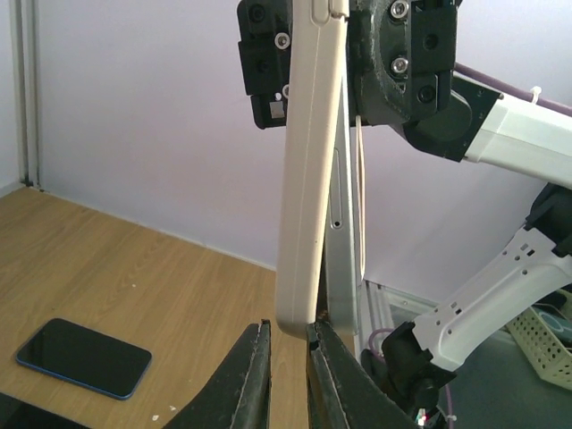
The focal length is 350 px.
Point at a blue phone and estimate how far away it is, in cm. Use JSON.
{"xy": [64, 350], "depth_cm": 43.9}
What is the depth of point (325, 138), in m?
0.080
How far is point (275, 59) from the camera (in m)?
0.173
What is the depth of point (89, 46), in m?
0.613
